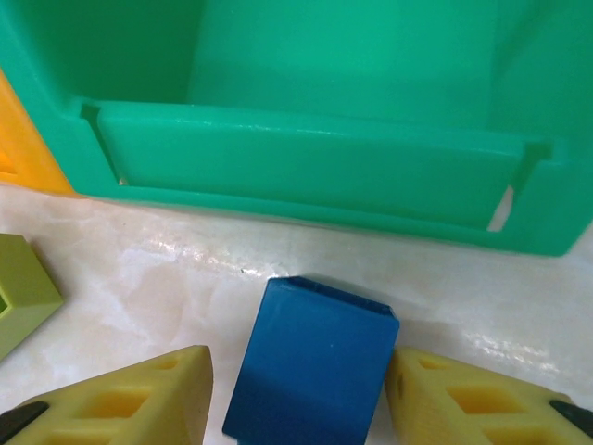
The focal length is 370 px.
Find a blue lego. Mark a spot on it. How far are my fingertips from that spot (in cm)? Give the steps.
Where the fingertips would meet: pixel (299, 364), depth ~ 9.3 cm
Blue lego: pixel (320, 349), depth ~ 8.7 cm
Forward = object depth - fingertip depth = 8.7 - 9.3 = -0.6 cm
Right of the fingertips ~ 0.5 cm
Down from the fingertips ~ -0.6 cm
Total distance = sqrt(forward**2 + right**2 + down**2) = sqrt((-0.6)**2 + 0.5**2 + (-0.6)**2) = 1.0 cm
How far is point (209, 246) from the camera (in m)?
0.12
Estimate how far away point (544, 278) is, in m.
0.10
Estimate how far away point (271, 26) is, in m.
0.12
